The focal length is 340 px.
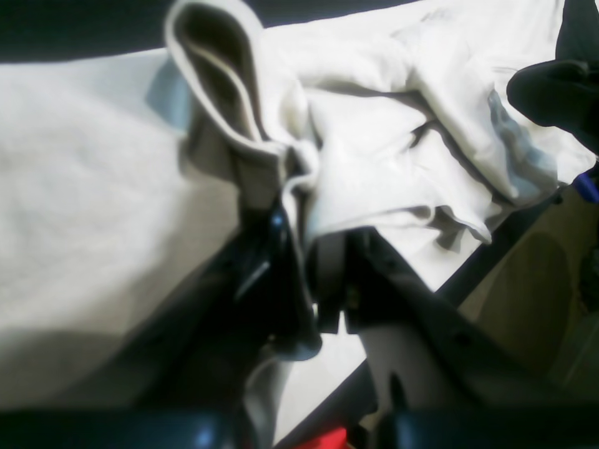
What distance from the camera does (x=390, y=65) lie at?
19.2cm

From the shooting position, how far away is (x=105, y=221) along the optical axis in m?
0.130

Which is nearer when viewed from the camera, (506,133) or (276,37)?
(276,37)

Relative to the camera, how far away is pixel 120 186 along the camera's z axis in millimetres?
132

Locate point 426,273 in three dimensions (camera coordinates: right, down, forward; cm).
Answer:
(8.5, 3.3, 22.3)

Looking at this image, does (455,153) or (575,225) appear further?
(575,225)

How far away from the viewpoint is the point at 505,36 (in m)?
0.266

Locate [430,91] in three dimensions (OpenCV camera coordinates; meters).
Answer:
(0.080, -0.081, 0.203)

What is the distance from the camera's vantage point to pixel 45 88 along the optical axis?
12.2 centimetres

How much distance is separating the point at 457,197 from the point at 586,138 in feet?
0.340

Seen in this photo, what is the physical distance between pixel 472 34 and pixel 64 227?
0.897ft

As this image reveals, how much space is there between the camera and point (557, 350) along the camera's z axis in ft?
6.687

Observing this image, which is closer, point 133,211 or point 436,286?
point 133,211

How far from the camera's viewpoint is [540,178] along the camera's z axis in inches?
10.12

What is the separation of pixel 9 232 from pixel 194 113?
7.6cm

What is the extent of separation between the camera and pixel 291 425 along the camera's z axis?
173 millimetres

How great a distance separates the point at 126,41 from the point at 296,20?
0.087 m

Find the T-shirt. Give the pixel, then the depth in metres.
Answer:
(52, 206), 0.122 metres
